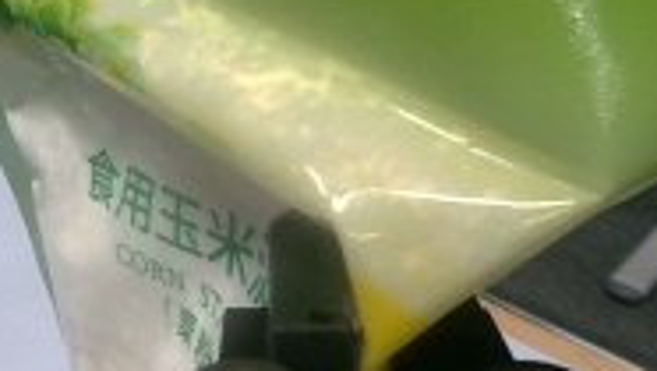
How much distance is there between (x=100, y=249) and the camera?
16.8 centimetres

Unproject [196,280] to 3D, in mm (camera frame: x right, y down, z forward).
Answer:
(-27, 20, 156)

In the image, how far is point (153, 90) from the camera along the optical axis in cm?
12.7

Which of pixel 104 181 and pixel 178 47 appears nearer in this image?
pixel 178 47

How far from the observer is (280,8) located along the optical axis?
120mm

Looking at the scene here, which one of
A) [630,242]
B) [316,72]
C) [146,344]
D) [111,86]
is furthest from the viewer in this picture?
[630,242]

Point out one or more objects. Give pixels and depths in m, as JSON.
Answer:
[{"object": "bag", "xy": [407, 37], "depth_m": 0.102}]

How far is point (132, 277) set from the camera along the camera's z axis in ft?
0.544

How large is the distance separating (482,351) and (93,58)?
8.9 cm

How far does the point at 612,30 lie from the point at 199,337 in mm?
105

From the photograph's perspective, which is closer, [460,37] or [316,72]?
[460,37]

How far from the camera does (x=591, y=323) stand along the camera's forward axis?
4.921 ft

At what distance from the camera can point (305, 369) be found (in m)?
0.079

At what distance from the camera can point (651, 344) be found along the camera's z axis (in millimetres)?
1453

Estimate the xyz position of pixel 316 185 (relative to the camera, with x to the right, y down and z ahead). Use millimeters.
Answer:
(-2, 0, 105)

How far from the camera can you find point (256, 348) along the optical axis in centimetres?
8.9

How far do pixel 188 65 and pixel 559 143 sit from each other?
6.1 cm
